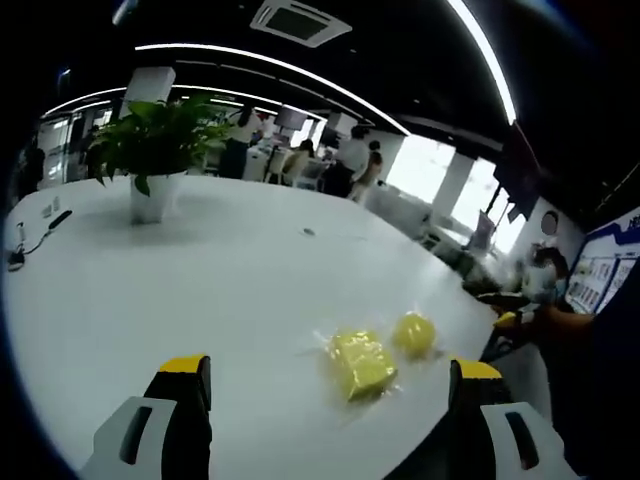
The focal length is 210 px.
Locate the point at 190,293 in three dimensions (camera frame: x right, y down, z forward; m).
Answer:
(-0.223, 0.051, 0.281)

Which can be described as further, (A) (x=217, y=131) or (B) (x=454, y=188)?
(B) (x=454, y=188)

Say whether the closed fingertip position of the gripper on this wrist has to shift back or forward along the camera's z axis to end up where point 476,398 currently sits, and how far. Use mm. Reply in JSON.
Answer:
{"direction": "back", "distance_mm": 65}

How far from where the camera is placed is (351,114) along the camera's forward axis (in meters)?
5.277

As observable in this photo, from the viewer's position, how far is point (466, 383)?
0.068 m

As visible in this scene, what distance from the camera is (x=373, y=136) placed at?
18.477 feet

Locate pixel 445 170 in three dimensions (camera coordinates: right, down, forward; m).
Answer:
(2.849, -2.259, 4.375)

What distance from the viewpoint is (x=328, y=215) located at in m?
0.903

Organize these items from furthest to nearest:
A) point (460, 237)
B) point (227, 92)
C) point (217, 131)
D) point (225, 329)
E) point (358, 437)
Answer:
point (227, 92) → point (460, 237) → point (217, 131) → point (225, 329) → point (358, 437)

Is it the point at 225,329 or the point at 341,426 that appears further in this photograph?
the point at 225,329

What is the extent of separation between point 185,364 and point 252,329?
0.694 ft

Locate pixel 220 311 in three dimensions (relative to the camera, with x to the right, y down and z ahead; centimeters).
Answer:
(-16.5, 7.5, 28.1)

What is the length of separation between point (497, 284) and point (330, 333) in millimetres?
898

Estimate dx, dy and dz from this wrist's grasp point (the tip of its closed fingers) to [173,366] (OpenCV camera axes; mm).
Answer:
(-72, 0, -54)

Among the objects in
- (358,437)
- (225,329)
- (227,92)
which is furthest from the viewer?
(227,92)

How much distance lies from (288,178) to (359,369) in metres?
2.887

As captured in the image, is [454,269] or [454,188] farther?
[454,188]

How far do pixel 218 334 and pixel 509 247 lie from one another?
480.7cm

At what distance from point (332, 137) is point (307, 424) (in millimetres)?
3971

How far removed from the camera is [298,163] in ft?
8.641

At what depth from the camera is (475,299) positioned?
28.31 inches

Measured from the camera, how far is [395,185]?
5.407 m

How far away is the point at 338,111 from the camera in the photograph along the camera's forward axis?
17.466 ft

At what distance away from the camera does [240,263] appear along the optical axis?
1.309ft

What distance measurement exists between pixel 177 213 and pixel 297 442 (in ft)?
1.930

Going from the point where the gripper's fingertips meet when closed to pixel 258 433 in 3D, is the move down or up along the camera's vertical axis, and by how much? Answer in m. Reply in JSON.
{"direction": "down", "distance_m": 0.129}

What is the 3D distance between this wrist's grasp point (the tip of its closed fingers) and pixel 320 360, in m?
0.178
